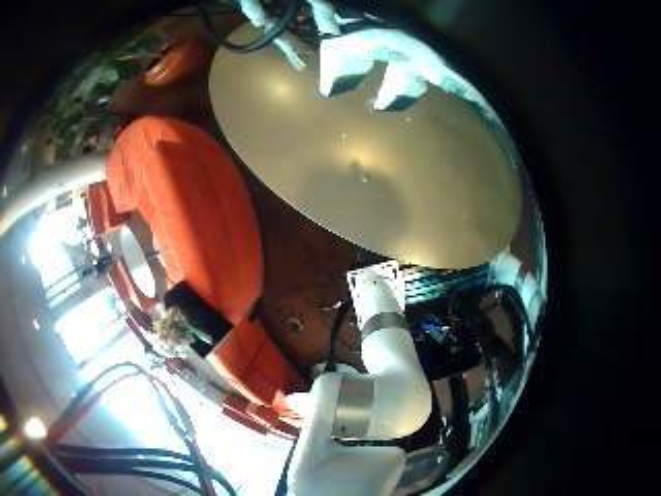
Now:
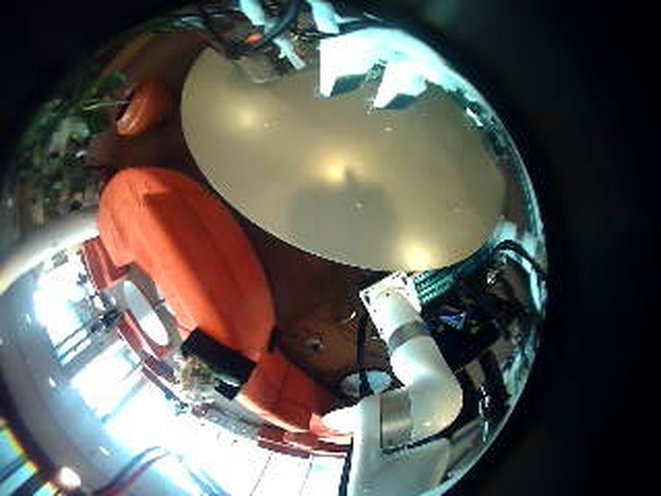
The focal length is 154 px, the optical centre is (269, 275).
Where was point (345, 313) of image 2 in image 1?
[330, 301]
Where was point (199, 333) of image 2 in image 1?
[184, 286]
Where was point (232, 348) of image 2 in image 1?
[214, 307]
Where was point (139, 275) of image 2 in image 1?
[138, 224]
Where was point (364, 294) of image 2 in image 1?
[351, 275]
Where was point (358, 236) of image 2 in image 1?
[355, 211]
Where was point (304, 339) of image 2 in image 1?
[285, 317]
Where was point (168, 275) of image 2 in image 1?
[166, 225]
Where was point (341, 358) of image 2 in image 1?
[317, 343]
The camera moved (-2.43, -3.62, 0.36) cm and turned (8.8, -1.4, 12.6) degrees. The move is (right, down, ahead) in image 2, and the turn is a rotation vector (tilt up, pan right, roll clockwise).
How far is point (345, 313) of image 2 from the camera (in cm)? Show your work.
Same point in image 1: (330, 301)
Lens distortion: too large to triangulate
Estimated depth ≈ 110.0 cm
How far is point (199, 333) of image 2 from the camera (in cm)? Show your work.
Same point in image 1: (184, 286)
Lens distortion: too large to triangulate
Estimated depth ≈ 72.0 cm
